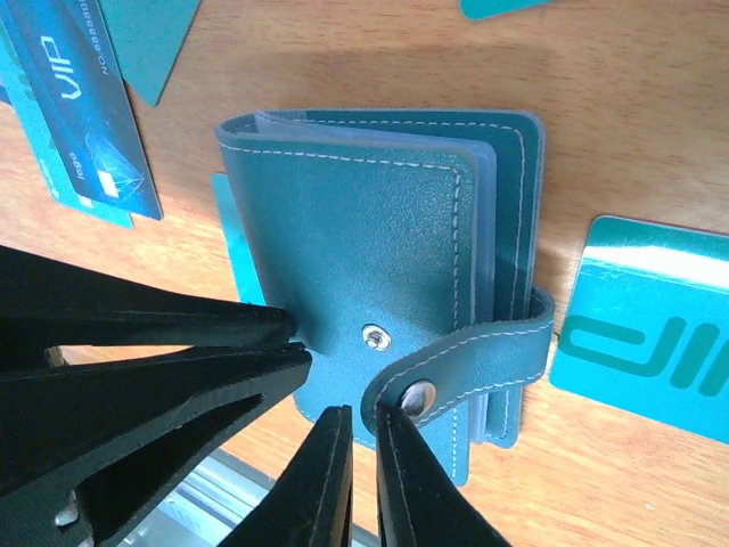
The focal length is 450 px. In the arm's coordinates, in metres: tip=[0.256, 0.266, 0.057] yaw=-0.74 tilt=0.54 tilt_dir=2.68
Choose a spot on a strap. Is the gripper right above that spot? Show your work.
Strap: at (484, 358)
Where the gripper would land: (411, 359)
Offset right in the image ≈ 0.018 m
Offset up in the image ≈ 0.013 m
Image right, in the arm's axes = (cos(yaw), sin(yaw)) = (cos(-0.74), sin(-0.74)) = (0.738, -0.674)
Image up, in the arm's axes = (-sin(yaw), cos(yaw)) = (0.674, 0.738)
Move = offset right × image right + offset up × image up = 0.018 × (0.738, -0.674) + 0.013 × (0.674, 0.738) = (0.022, -0.003) m
New position = tip + move = (0.256, 0.266) + (0.022, -0.003) = (0.278, 0.263) m
Length of the move = √(0.022² + (-0.003)²) = 0.022 m
Lined up (within 0.02 m)? 0.022 ≥ 0.02, so no
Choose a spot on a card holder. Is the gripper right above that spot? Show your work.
Card holder: at (368, 236)
Where the gripper would land: (411, 359)
Offset right in the image ≈ -0.013 m
Offset up in the image ≈ 0.032 m
Image right, in the arm's axes = (cos(yaw), sin(yaw)) = (cos(-0.74), sin(-0.74)) = (0.738, -0.674)
Image up, in the arm's axes = (-sin(yaw), cos(yaw)) = (0.674, 0.738)
Move = offset right × image right + offset up × image up = -0.013 × (0.738, -0.674) + 0.032 × (0.674, 0.738) = (0.012, 0.032) m
New position = tip + move = (0.256, 0.266) + (0.012, 0.032) = (0.268, 0.298) m
Length of the move = √(0.012² + 0.032²) = 0.034 m
Lined up (within 0.02 m)? 0.034 ≥ 0.02, so no
